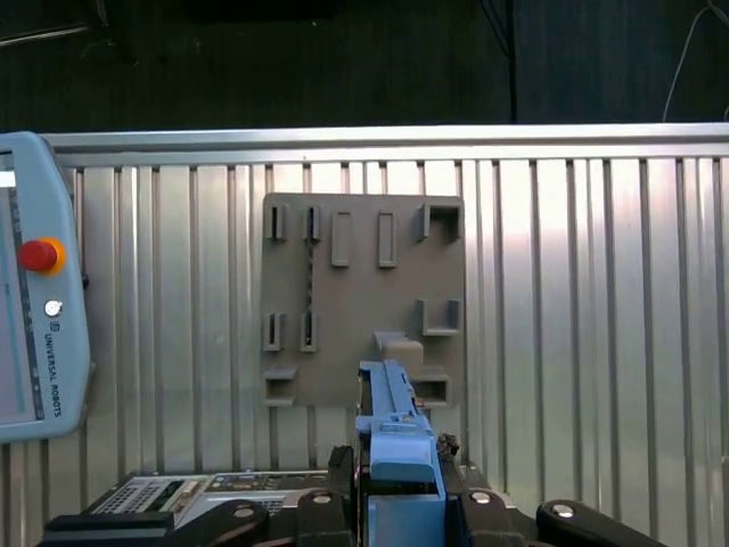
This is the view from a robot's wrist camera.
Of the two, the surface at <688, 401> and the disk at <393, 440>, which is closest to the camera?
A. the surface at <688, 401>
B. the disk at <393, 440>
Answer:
B
